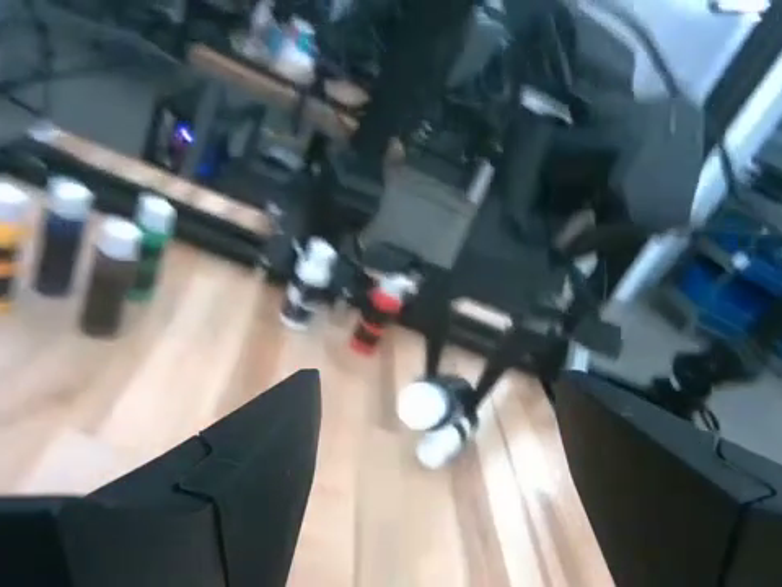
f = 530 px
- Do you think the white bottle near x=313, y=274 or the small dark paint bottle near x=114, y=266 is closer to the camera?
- From the camera's viewpoint, the closer of the white bottle near x=313, y=274 and the small dark paint bottle near x=114, y=266 is the small dark paint bottle.
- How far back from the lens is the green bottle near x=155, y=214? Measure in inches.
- The green bottle near x=155, y=214 lies at roughly 18.7 inches from the camera.
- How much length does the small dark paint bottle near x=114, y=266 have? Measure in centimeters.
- From one end to the other, the small dark paint bottle near x=114, y=266 is roughly 10.3 centimeters.
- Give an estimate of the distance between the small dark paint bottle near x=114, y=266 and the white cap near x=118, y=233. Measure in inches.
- The distance of the small dark paint bottle near x=114, y=266 from the white cap near x=118, y=233 is about 1.0 inches.
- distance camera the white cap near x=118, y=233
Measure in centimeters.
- The distance between the lens and the white cap near x=118, y=233 is 41.6 centimeters.
